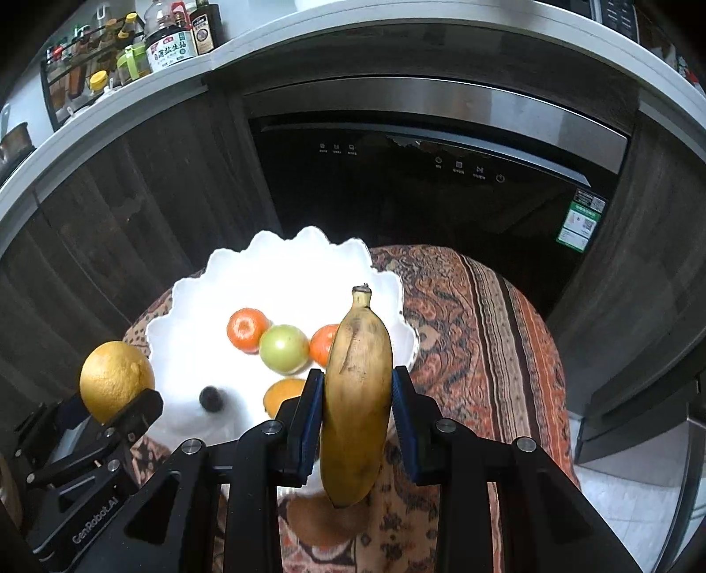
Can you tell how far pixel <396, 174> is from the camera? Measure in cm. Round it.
36 cm.
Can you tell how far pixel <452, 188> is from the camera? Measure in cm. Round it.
33 cm.
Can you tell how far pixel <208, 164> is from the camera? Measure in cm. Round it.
42 cm.
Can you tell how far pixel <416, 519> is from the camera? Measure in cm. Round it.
17 cm.
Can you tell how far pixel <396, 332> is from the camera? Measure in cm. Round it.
23 cm.
